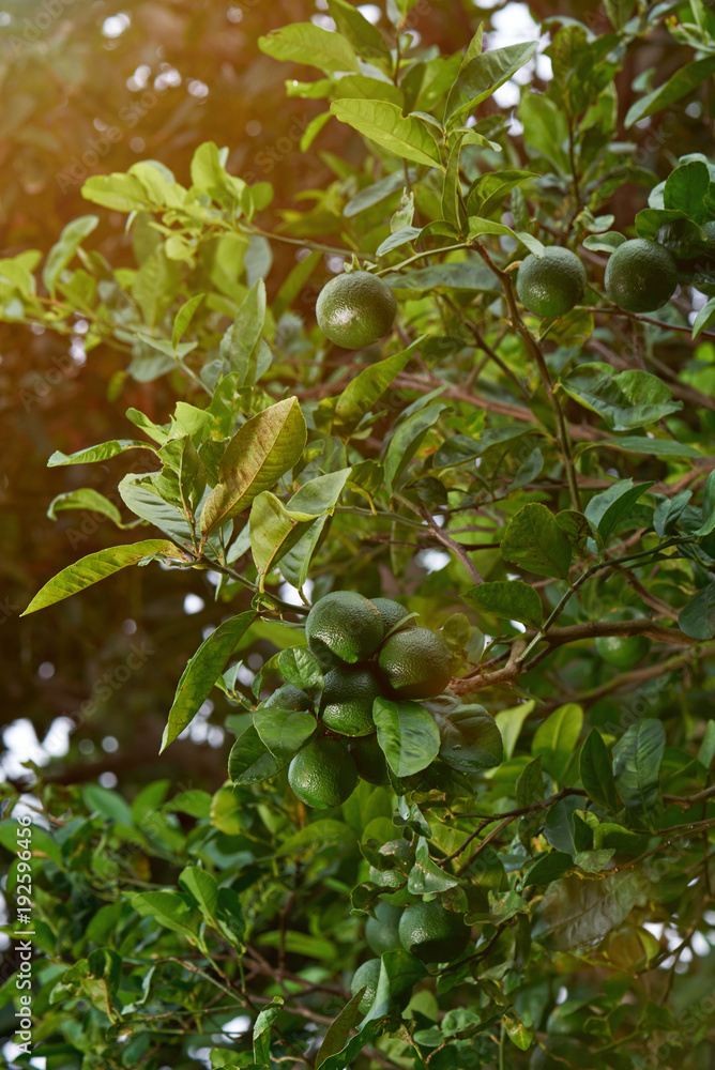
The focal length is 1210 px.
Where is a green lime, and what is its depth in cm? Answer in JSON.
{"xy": [355, 309], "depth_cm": 73.6}
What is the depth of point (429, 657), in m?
0.66
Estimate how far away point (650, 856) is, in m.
0.81
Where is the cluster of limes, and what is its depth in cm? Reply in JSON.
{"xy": [354, 687], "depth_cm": 67.1}
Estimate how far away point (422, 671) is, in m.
0.66
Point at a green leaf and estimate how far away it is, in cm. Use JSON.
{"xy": [97, 569], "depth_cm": 68.6}
